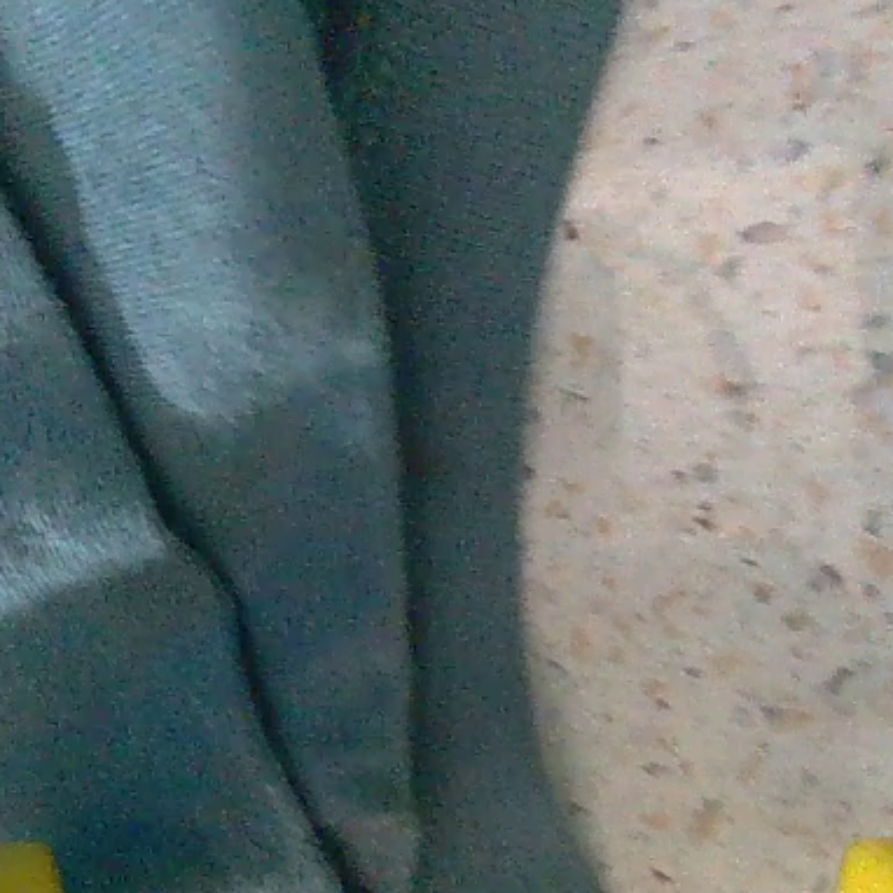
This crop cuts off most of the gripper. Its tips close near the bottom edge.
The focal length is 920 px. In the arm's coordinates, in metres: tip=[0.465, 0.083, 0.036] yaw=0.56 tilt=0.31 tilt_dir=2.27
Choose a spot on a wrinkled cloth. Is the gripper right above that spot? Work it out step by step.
Wrinkled cloth: at (92, 286)
Going straight down, the gripper lands at: (451, 799)
Offset right in the image ≈ -0.037 m
Offset up in the image ≈ 0.062 m
Image right, in the arm's axes = (cos(yaw), sin(yaw)) = (cos(0.56), sin(0.56)) = (0.847, 0.531)
Image up, in the arm's axes = (-sin(yaw), cos(yaw)) = (-0.531, 0.847)
Move = offset right * image right + offset up * image up = -0.037 * (0.847, 0.531) + 0.062 * (-0.531, 0.847) = (-0.064, 0.033) m
New position = tip + move = (0.465, 0.083) + (-0.064, 0.033) = (0.401, 0.116) m
Distance to move = sqrt((-0.064)^2 + 0.033^2) = 0.072 m
Lined up (within 0.02 m)? 0.072 >= 0.02, so no
